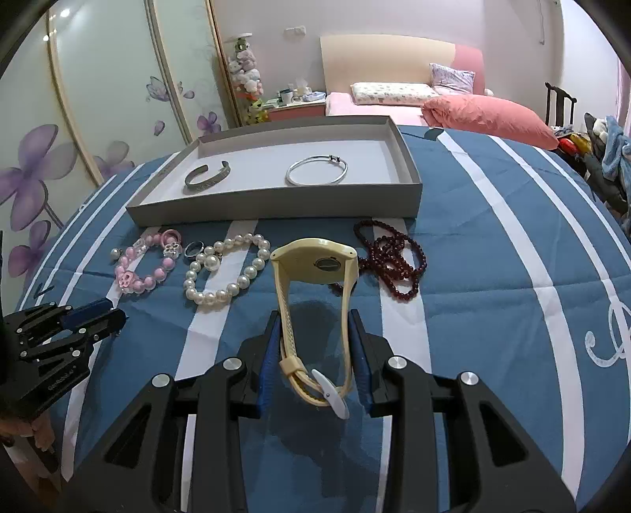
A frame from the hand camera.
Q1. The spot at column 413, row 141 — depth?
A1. Around 0.313 m.

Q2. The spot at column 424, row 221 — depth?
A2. Around 0.195 m.

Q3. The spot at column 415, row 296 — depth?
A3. Around 0.149 m.

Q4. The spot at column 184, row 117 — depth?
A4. Around 1.248 m.

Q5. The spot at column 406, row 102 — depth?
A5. Around 1.388 m.

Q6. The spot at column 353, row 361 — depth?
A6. Around 0.092 m.

